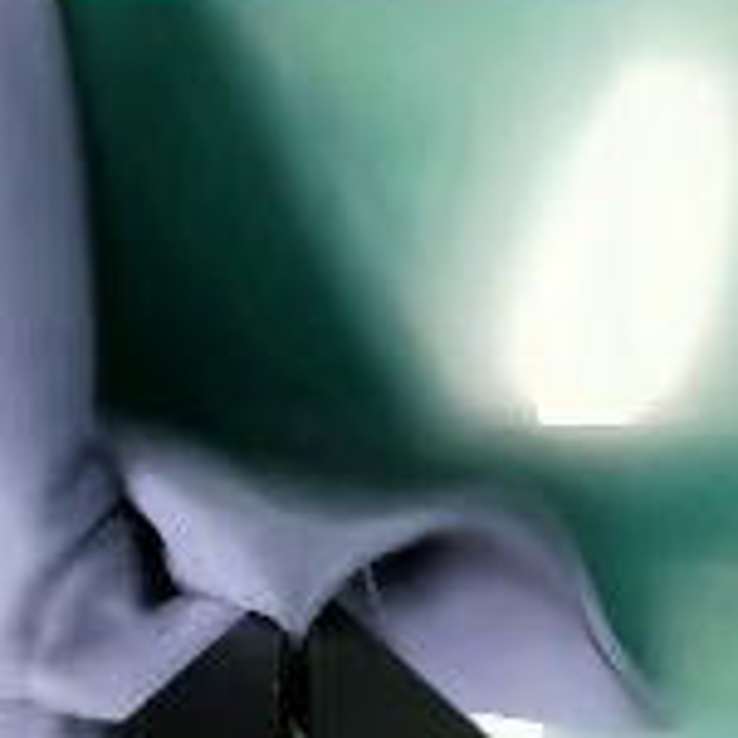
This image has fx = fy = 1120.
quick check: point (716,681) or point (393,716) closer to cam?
point (393,716)
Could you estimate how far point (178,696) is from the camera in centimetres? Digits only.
12.4
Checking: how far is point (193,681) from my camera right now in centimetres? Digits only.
12.9
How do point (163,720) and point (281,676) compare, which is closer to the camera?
point (163,720)
